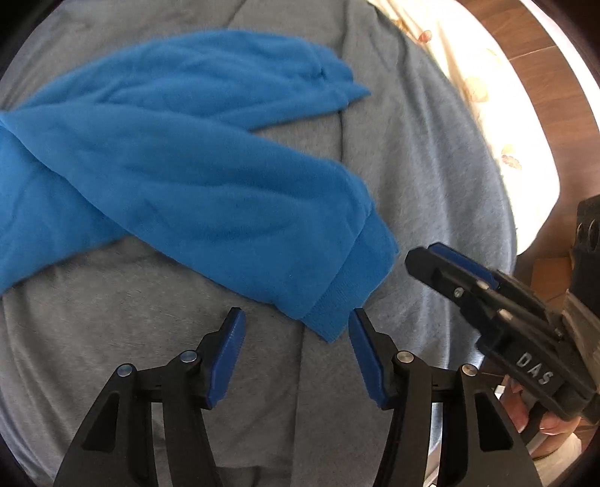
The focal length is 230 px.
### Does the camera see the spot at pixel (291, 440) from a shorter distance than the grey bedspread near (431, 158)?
Yes.

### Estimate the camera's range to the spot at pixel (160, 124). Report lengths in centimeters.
10.6 centimeters.

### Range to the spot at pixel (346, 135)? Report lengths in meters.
0.172 meters.

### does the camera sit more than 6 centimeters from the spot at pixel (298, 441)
Yes.

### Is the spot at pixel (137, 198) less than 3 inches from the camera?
No.

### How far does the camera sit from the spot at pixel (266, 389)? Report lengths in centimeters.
12.7 centimeters.

